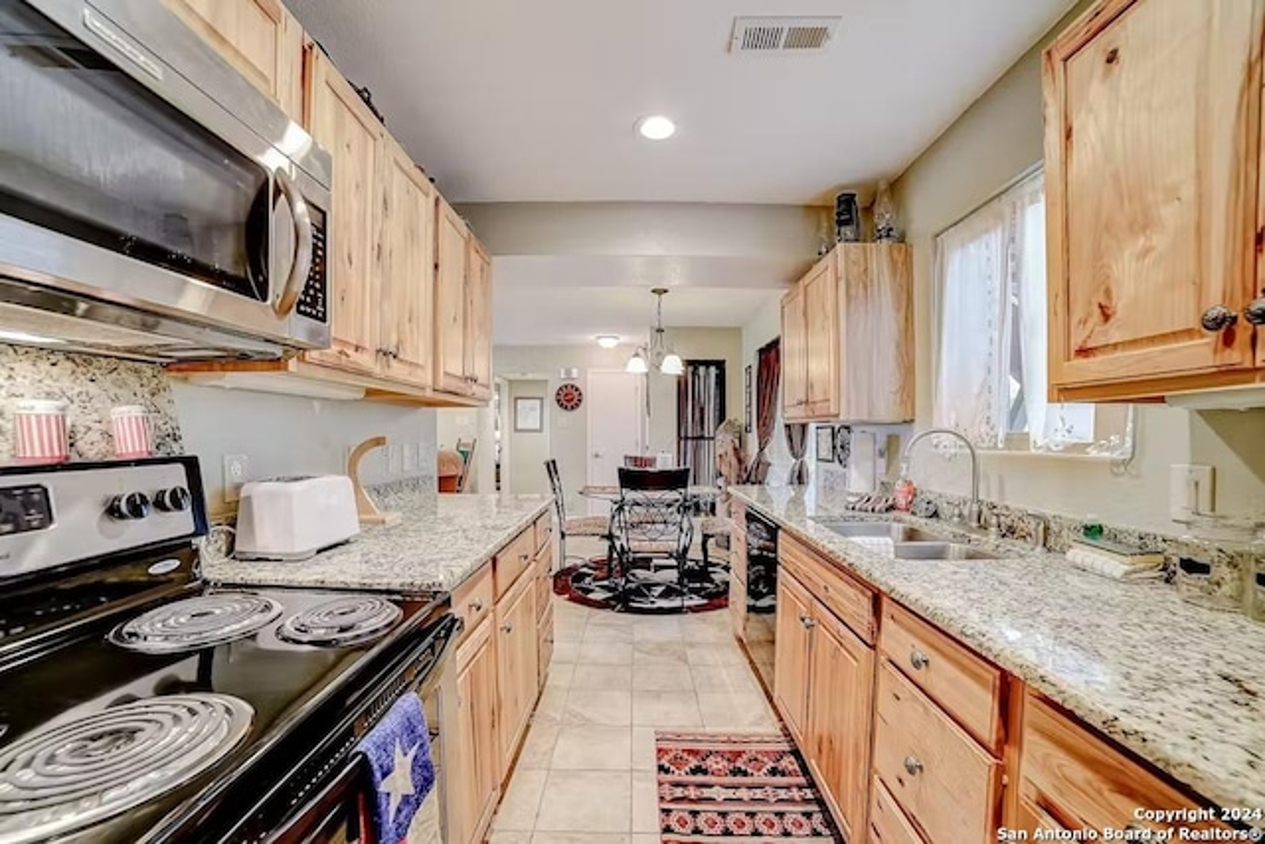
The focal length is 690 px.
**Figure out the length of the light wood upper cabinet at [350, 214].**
0.80 metres

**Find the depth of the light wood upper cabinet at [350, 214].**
1.71 metres

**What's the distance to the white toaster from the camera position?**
1.59 metres

